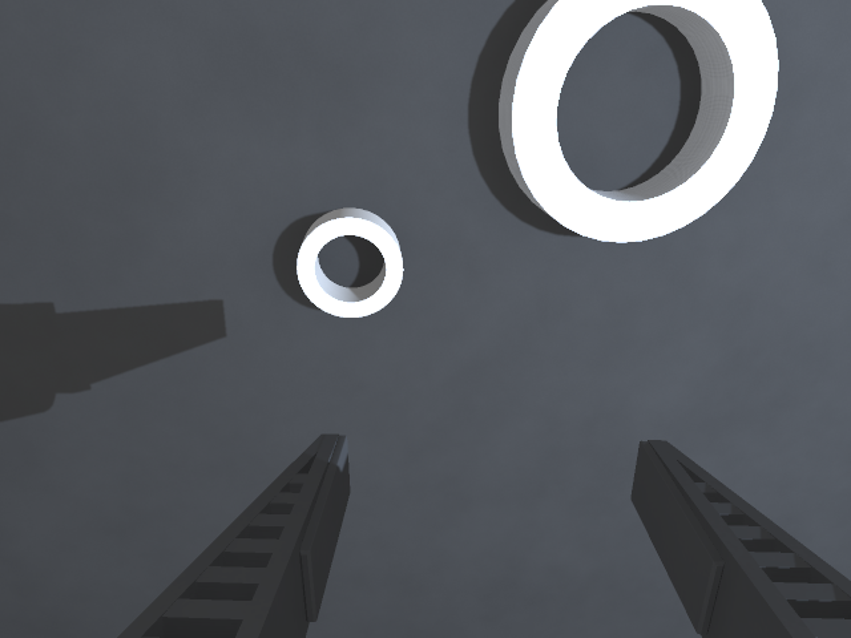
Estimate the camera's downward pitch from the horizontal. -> 65°
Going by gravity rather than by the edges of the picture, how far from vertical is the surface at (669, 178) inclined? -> 0°
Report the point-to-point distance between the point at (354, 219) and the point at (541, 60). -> 10 cm
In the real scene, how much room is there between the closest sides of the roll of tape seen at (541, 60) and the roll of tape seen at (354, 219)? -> 6 cm
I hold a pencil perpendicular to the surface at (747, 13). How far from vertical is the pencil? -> 0°
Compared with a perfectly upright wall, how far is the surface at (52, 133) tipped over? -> 90°
